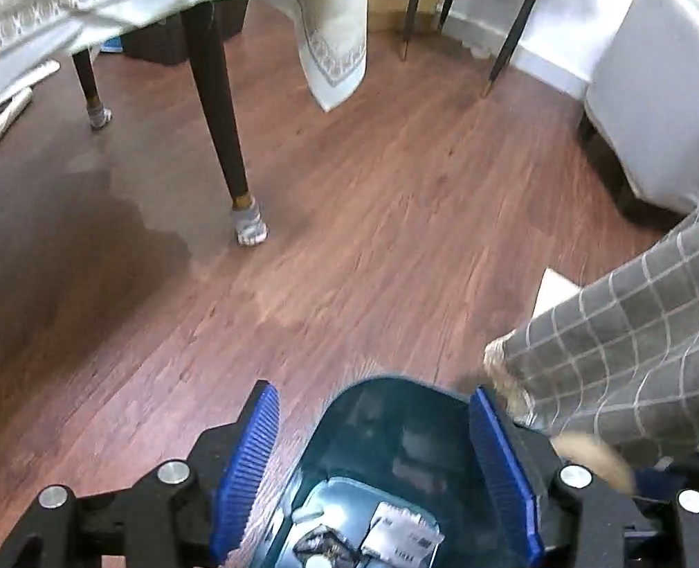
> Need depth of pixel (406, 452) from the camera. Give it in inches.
About 15.9 inches
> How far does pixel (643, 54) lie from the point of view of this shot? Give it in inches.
About 31.9 inches
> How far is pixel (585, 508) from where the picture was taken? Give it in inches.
About 2.4 inches
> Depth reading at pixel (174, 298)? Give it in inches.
About 24.2 inches
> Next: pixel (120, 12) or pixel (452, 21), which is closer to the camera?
Pixel (120, 12)
